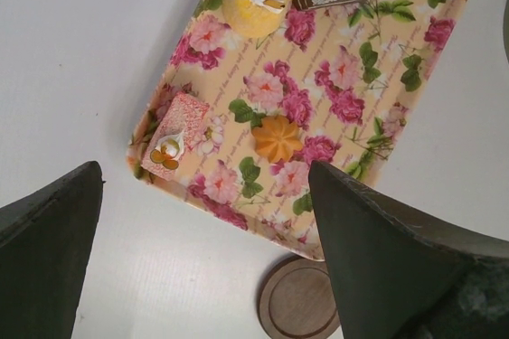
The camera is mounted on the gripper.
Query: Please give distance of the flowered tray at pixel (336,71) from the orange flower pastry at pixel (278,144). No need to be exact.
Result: roughly 84 millimetres
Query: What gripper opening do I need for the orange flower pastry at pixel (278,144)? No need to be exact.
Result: The orange flower pastry at pixel (278,144): about 40 millimetres.
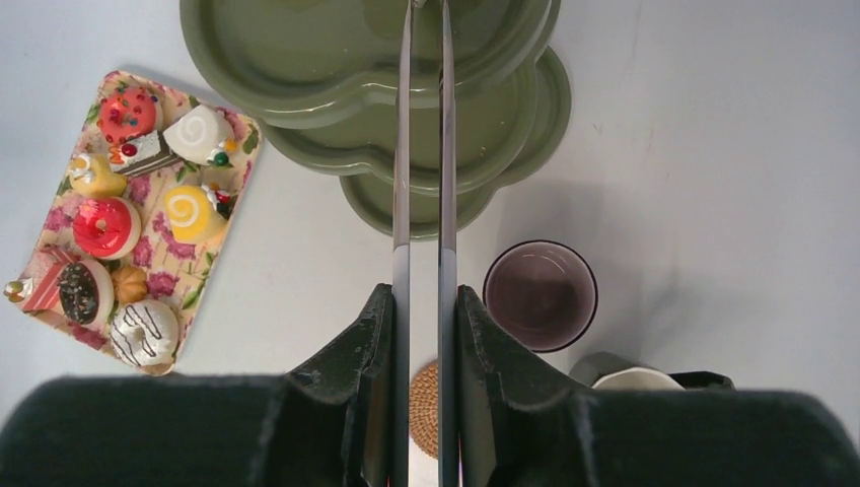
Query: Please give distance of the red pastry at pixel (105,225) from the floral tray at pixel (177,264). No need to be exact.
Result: roughly 81 millimetres
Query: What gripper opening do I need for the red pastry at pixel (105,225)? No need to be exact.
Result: The red pastry at pixel (105,225): about 70 millimetres.
